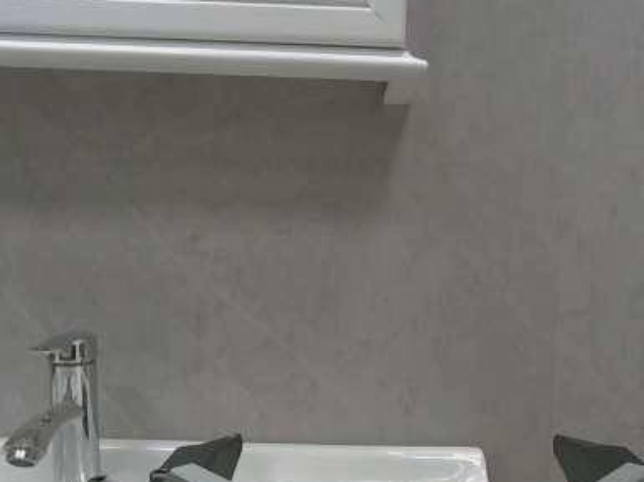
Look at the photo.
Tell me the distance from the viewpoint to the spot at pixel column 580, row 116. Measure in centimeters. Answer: about 69.0 centimeters
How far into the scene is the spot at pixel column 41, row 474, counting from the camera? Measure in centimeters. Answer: about 67.0 centimeters
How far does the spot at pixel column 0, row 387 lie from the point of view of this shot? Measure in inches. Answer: about 27.6 inches
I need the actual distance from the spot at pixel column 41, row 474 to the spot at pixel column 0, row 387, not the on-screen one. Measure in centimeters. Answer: about 10.4 centimeters
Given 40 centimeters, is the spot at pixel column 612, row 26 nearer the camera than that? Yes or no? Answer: no
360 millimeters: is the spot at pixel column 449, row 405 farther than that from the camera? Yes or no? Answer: yes
